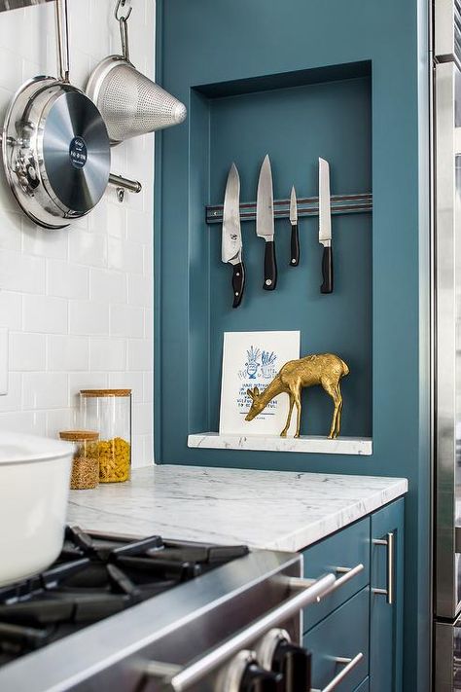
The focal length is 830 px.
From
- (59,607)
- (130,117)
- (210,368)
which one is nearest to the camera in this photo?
(59,607)

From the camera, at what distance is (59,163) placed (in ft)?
6.03

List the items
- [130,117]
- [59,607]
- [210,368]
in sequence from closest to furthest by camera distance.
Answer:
[59,607] < [130,117] < [210,368]

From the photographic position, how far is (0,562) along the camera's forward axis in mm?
992

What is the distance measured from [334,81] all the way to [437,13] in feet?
1.08

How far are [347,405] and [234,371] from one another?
0.35 meters

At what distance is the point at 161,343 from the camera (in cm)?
243

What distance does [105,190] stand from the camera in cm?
216

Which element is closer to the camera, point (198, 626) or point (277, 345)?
point (198, 626)

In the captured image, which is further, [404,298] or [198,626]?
[404,298]

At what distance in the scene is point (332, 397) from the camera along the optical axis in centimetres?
225

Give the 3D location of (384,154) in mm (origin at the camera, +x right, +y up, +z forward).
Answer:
(410, 509, 2207)

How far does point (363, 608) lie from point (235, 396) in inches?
31.8

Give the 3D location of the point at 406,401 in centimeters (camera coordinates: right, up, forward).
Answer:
(45, -14, 215)

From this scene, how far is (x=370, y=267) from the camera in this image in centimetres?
232

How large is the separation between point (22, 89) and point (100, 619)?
4.19 feet

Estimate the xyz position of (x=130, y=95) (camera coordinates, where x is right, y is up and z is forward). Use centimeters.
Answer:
(-25, 63, 211)

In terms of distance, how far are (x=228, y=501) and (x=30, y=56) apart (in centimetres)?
110

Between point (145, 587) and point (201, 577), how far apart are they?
9cm

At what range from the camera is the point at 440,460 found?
7.33 ft

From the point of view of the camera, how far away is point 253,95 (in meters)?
2.49

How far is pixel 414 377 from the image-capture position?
2143 mm
